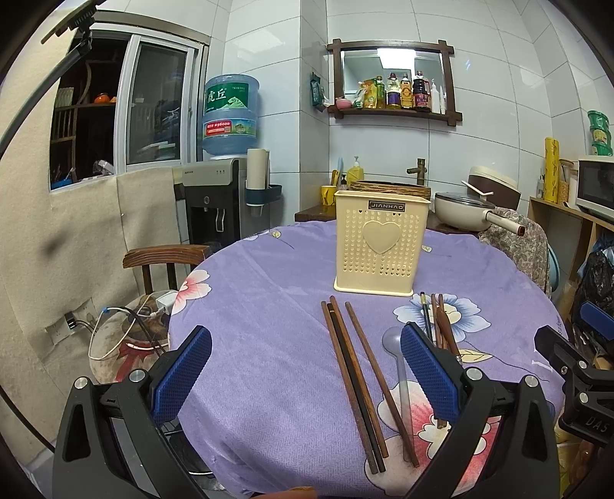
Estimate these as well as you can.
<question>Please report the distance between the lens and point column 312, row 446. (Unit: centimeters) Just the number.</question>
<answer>13.9</answer>
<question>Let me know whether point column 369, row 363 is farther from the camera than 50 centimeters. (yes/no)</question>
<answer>No.</answer>
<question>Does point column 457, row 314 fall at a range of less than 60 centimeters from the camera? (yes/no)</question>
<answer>Yes.</answer>
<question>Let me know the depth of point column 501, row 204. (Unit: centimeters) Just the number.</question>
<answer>81.5</answer>
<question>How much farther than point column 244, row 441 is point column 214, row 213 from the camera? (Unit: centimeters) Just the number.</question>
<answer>83.1</answer>
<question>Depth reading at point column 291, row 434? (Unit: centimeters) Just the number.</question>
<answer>15.0</answer>
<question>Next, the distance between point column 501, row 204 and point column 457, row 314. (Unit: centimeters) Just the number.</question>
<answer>93.6</answer>
